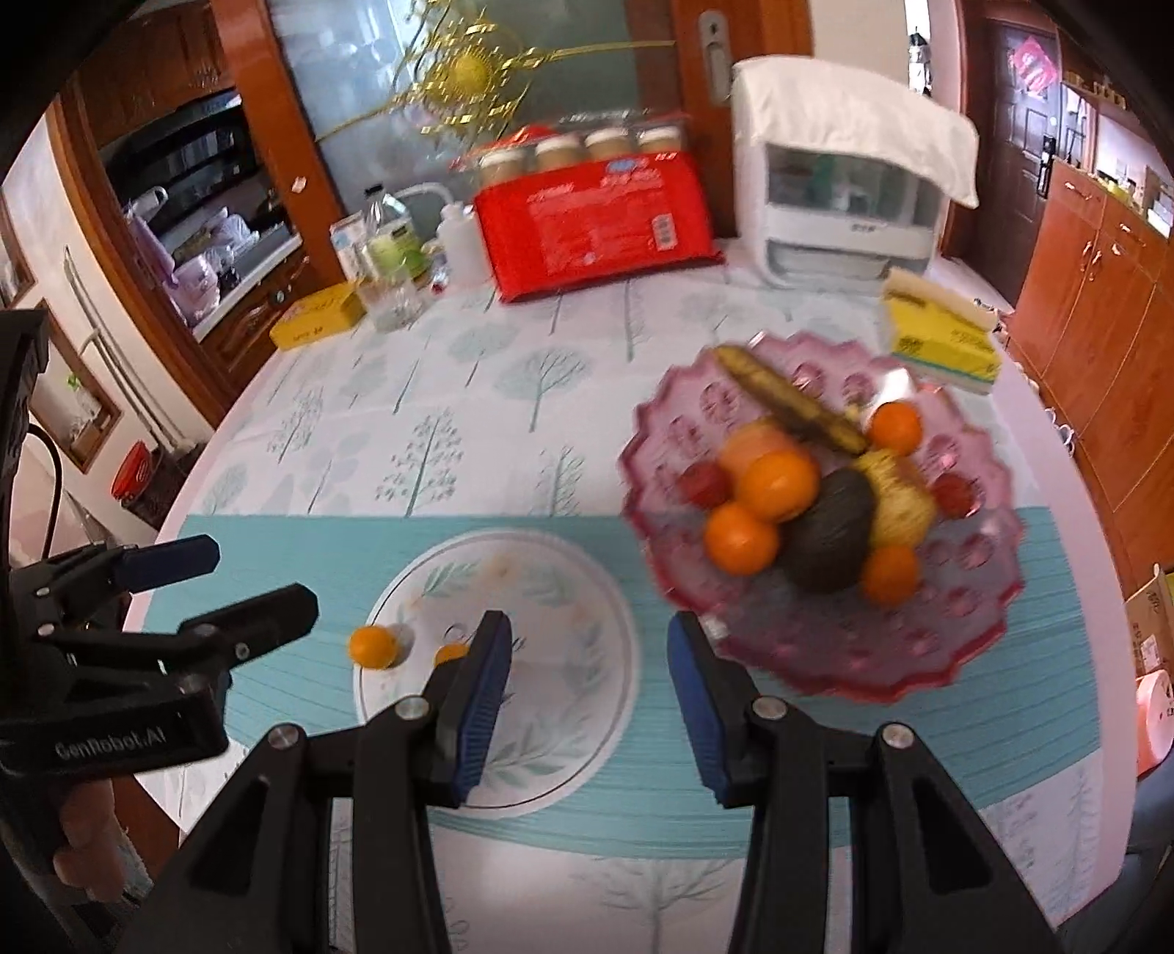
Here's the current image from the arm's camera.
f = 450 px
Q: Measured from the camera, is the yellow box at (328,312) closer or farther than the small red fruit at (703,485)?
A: Farther.
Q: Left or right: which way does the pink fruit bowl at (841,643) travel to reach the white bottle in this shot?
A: Left.
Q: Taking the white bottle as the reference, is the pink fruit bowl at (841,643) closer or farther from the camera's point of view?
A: Closer.
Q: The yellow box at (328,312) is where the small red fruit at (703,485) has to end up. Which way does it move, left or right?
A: Left.
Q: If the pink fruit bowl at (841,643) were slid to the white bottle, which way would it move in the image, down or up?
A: Up.
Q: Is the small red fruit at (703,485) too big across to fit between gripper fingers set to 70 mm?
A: No.
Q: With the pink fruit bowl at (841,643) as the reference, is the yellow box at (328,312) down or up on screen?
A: Up.
